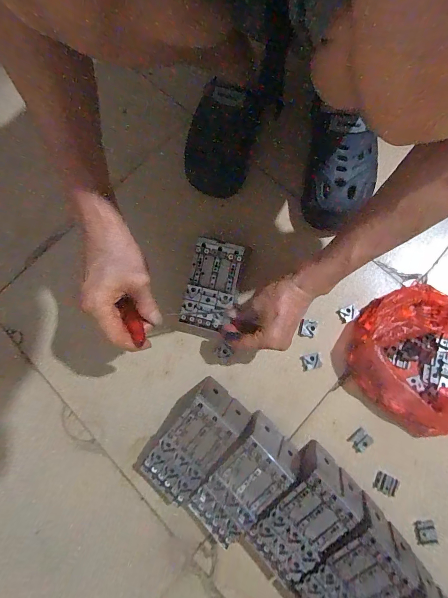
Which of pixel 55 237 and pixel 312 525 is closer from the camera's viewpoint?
pixel 312 525

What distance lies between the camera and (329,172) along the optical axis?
466mm

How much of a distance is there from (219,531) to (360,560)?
175 mm

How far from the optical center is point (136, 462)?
50.1 centimetres

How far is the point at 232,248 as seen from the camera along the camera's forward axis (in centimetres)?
46.9

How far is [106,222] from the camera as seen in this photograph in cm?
32.4

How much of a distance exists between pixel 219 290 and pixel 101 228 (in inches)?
7.95

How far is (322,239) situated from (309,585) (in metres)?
0.458

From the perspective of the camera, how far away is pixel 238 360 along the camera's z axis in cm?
50.3

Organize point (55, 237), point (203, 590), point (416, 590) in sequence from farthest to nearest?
point (55, 237) > point (203, 590) > point (416, 590)

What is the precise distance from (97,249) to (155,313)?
0.319 feet

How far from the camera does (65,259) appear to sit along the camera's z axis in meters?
0.559

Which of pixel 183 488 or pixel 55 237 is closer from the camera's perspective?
pixel 183 488

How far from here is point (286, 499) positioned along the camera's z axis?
42.6cm

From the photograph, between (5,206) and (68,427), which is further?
(5,206)

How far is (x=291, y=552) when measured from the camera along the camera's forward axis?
1.406 feet

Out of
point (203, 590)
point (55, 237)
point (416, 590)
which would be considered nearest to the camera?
point (416, 590)

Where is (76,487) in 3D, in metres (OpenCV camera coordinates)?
(-0.214, 0.270, 0.512)

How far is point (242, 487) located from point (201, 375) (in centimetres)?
15.4

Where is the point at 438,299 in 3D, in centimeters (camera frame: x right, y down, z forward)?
(32.2, -0.2, 46.0)

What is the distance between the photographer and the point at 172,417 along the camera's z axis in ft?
1.651

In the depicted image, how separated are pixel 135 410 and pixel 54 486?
0.524 feet

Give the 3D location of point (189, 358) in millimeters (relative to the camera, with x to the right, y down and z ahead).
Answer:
(-51, 88, 513)
